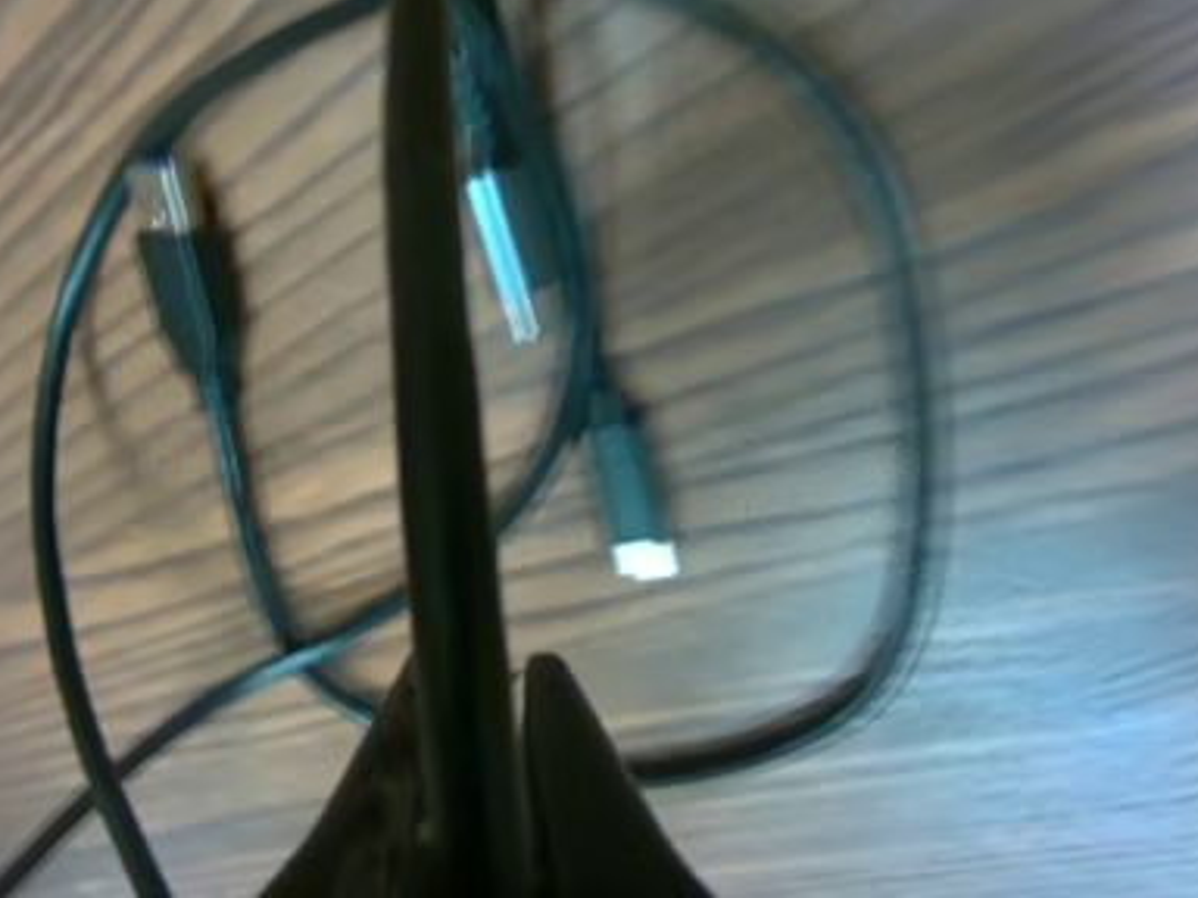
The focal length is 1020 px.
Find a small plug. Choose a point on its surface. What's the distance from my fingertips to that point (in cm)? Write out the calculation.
Where the fingertips would meet: pixel (509, 703), depth ≈ 9.5 cm
Small plug: pixel (622, 450), depth ≈ 17.3 cm
Forward = object depth - fingertip depth = 17.3 - 9.5 = 7.8 cm
Right of the fingertips ≈ 1.9 cm
Down from the fingertips ≈ -1.5 cm
Straight-line distance = sqrt(forward^2 + right^2 + down^2) = sqrt(7.8^2 + 1.9^2 + (-1.5)^2) = 8.2 cm
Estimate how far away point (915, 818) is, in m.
0.18
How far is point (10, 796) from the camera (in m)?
0.27
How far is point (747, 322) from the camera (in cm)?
16.3
